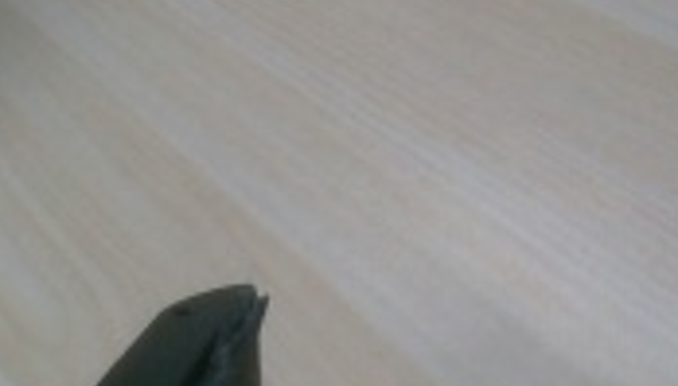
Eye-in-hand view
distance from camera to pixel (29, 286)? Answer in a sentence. Pixel (29, 286) has a depth from the camera of 0.200 meters.
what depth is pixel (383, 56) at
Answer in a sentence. Seen from the camera, pixel (383, 56) lies at a depth of 0.198 meters.
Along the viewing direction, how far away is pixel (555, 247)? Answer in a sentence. The camera is separated from pixel (555, 247) by 0.153 meters.
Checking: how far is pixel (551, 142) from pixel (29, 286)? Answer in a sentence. The distance from pixel (551, 142) to pixel (29, 286) is 0.122 meters.
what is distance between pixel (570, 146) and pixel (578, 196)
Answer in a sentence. Measured point to point, pixel (570, 146) and pixel (578, 196) are 0.012 meters apart.
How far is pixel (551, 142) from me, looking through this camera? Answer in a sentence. The range from the camera to pixel (551, 142) is 0.167 meters.
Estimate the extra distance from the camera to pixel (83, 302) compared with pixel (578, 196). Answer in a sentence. From the viewpoint, pixel (83, 302) is farther than pixel (578, 196) by approximately 0.033 meters.
